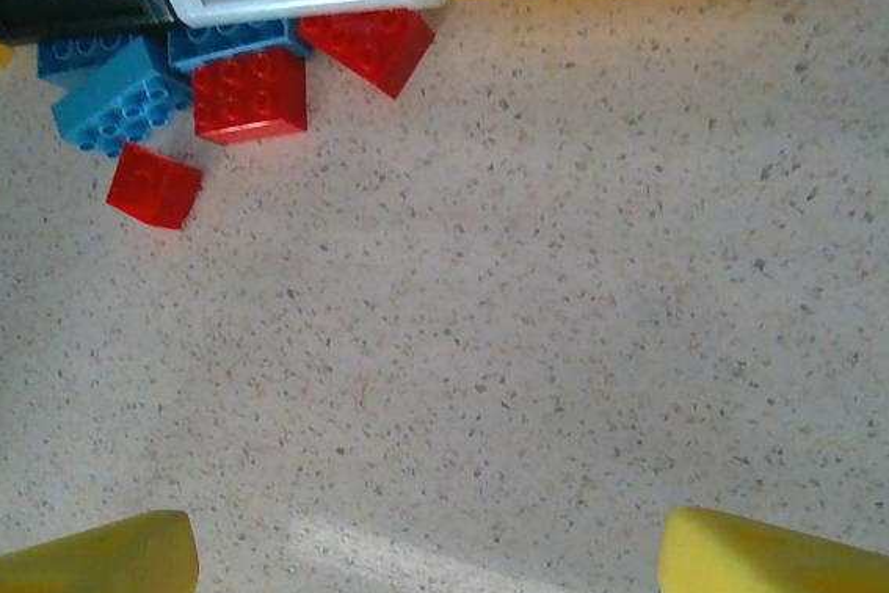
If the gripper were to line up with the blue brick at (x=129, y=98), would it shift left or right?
Left

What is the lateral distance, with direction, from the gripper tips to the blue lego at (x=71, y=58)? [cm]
Left by 17.4 cm

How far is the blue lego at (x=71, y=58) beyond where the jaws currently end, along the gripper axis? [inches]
10.1 in

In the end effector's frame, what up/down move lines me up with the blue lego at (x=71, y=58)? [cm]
Up by 5.2 cm

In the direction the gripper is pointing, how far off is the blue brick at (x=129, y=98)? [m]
0.226 m

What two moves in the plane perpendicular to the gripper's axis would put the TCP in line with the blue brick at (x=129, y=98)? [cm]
Left by 13.4 cm, up by 3.7 cm

